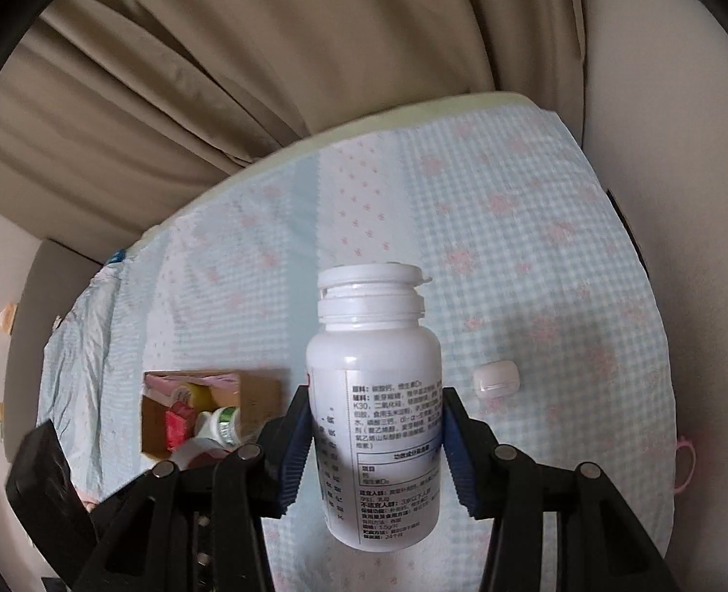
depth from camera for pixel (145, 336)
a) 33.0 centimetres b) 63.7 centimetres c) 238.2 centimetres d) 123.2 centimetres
b

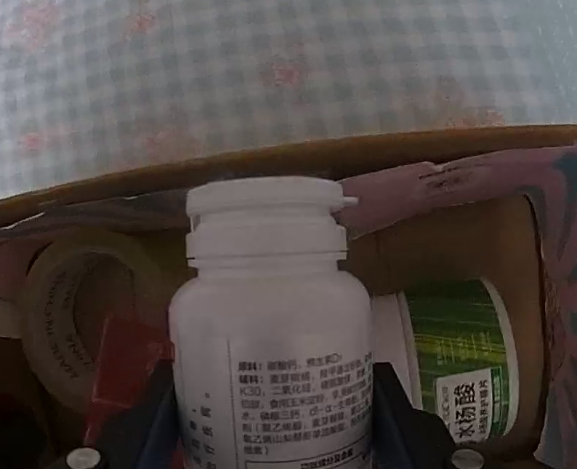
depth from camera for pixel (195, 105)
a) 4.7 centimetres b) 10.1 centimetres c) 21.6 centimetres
c

